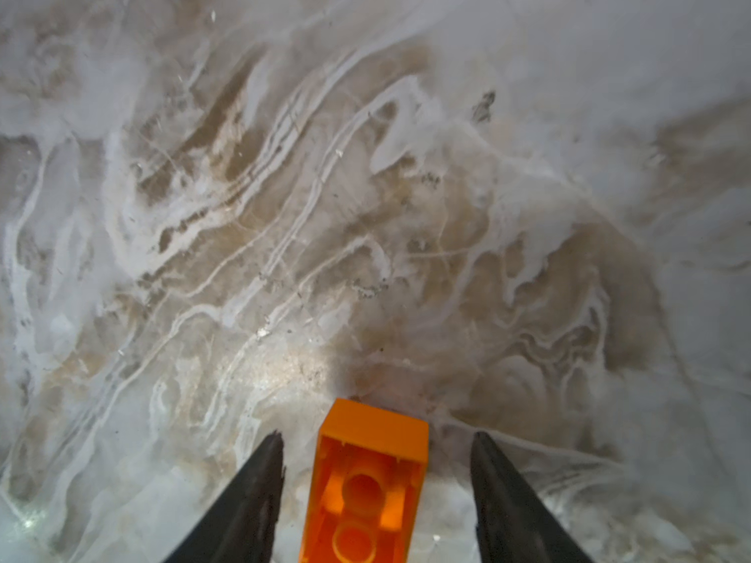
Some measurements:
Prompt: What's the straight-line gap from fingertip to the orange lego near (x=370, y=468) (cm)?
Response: Around 0.5 cm to the orange lego near (x=370, y=468).

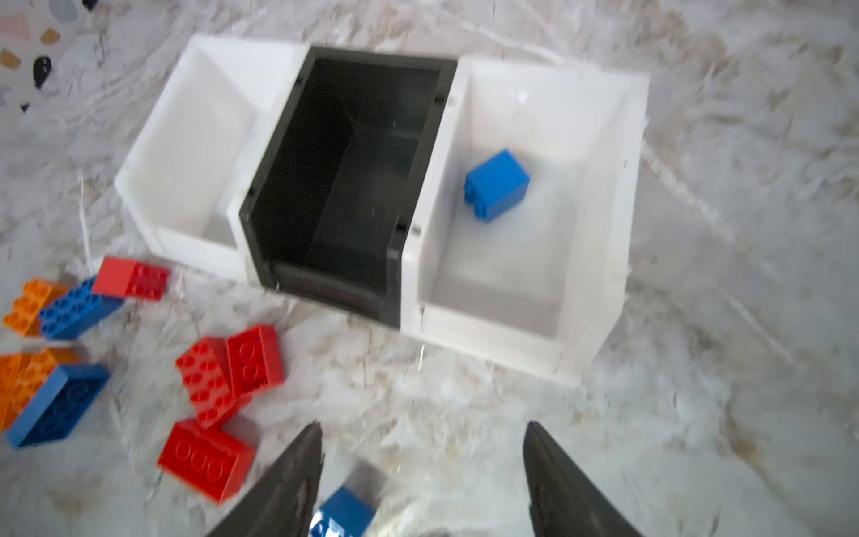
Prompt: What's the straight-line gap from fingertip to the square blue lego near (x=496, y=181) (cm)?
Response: Around 18.3 cm to the square blue lego near (x=496, y=181).

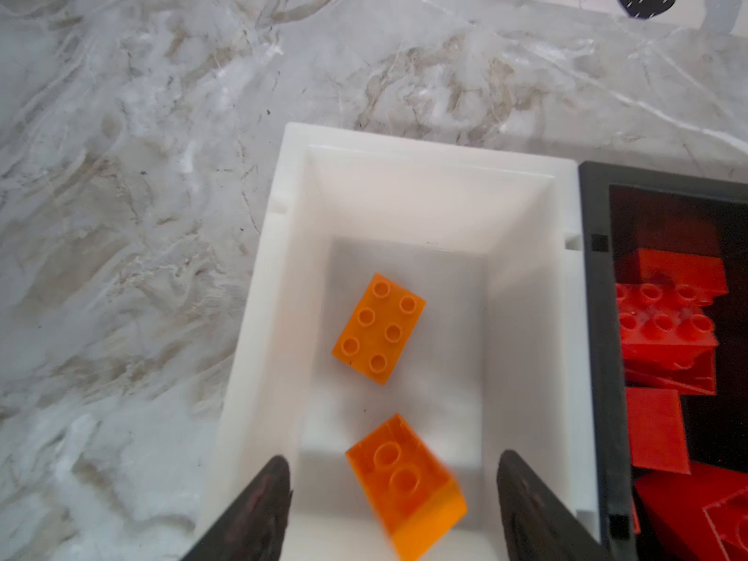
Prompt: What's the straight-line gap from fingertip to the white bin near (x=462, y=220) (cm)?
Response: Around 11.7 cm to the white bin near (x=462, y=220).

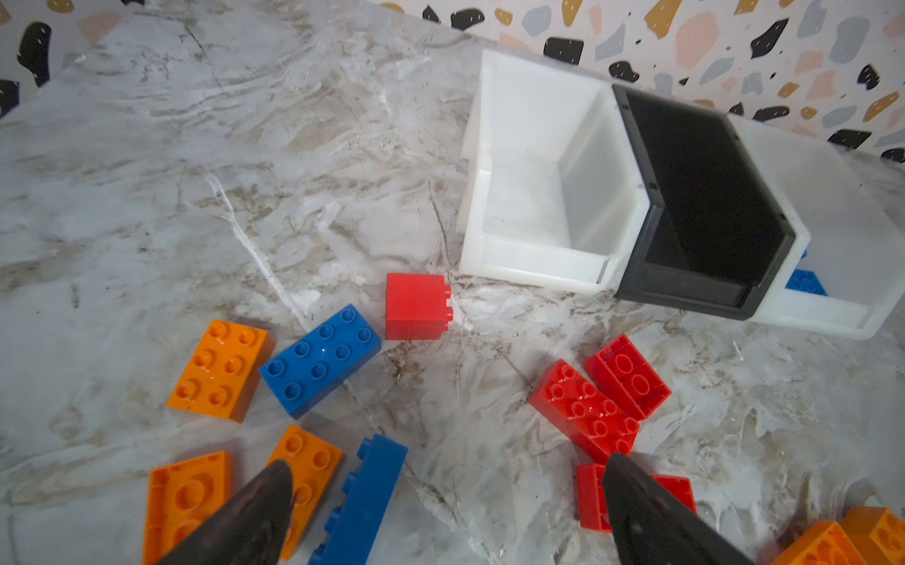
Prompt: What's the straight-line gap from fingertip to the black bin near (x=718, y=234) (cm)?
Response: Around 32.4 cm to the black bin near (x=718, y=234).

